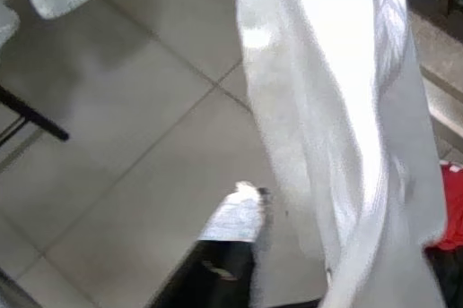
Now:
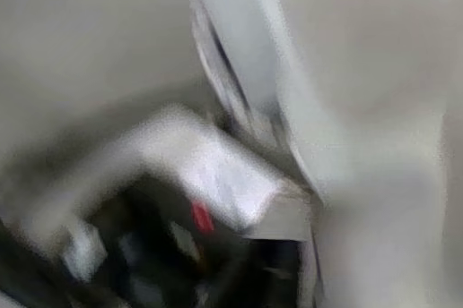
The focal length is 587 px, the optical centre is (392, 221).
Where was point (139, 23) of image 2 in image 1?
[278, 243]
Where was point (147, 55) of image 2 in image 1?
[280, 270]
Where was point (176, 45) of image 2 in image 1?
[305, 262]
